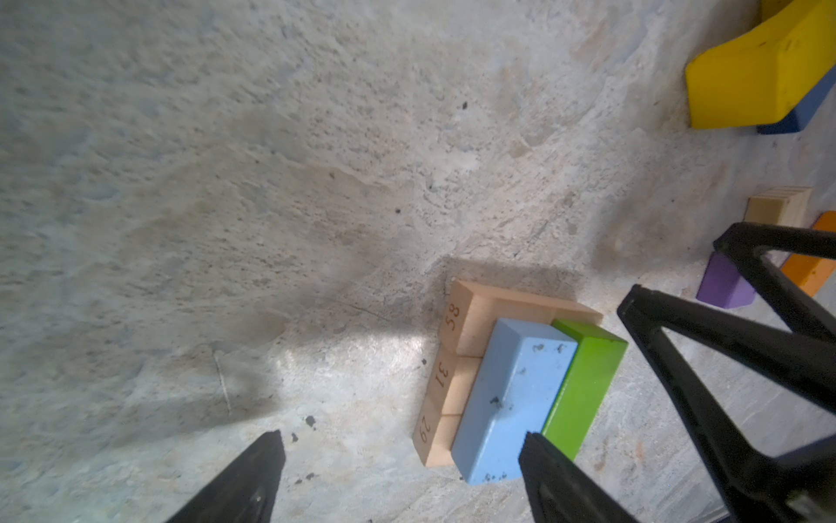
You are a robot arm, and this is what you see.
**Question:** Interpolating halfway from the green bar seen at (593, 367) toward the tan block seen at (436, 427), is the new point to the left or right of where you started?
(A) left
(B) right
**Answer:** A

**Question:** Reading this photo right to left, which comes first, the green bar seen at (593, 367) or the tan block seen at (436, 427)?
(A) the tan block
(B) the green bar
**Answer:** B

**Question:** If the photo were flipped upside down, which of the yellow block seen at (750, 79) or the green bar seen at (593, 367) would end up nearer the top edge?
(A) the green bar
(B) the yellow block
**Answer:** A

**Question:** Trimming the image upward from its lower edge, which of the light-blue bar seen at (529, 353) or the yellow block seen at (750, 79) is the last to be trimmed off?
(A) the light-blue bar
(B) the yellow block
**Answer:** B

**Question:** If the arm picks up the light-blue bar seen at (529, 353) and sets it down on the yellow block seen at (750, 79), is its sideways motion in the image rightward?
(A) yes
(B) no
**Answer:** A

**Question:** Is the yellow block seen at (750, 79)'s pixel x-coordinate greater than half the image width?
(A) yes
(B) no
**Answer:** A

